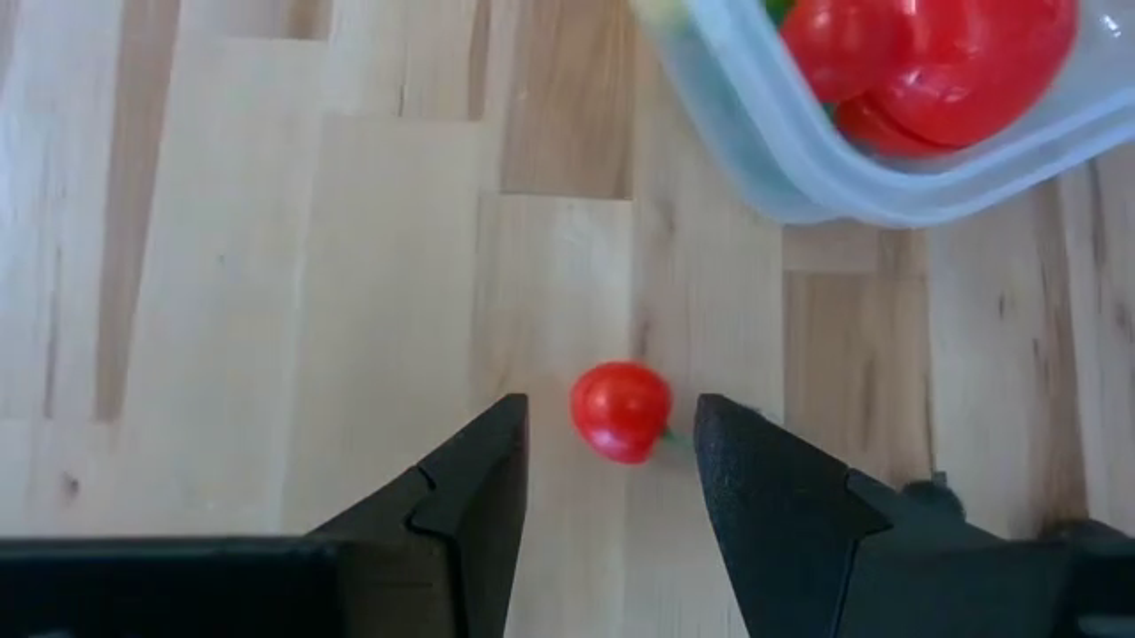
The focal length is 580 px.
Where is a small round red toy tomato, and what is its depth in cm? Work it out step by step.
Pixel: (619, 412)
Endpoints: (620, 362), (620, 463)
Size in the image = 463 - 362 = 101 px
Real size ~ 2.4 cm
Distance = focal length * real size / size in the image = 580 * 2.4 / 101 = 13.8 cm
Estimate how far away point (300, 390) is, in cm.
15.4
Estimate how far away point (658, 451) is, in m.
0.15
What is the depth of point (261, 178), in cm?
16.1
